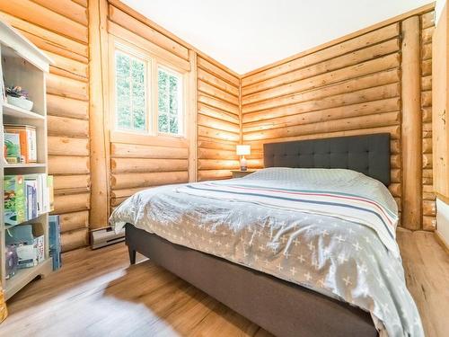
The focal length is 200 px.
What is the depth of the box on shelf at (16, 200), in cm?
135.8
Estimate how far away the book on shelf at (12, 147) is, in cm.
143.7
